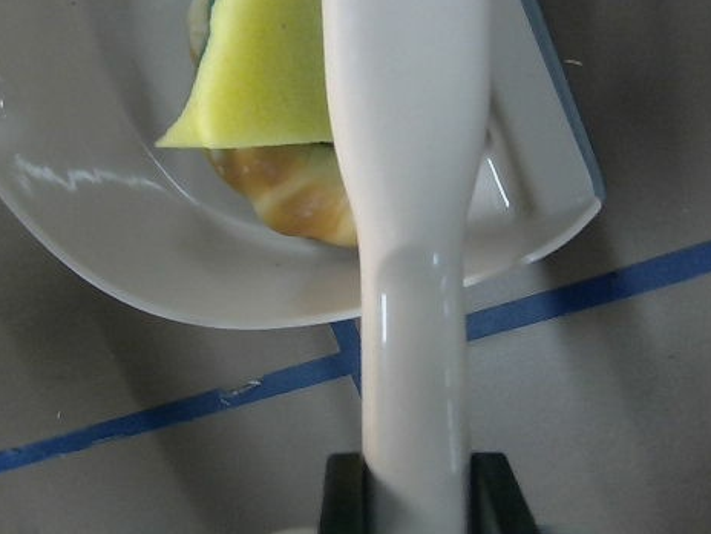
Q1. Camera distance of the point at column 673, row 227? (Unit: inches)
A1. It's 8.9in away.

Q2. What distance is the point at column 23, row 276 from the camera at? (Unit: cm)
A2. It's 30.8cm away.

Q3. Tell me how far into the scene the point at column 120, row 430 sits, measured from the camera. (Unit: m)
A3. The point at column 120, row 430 sits about 0.316m away.

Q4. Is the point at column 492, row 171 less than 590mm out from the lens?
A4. Yes

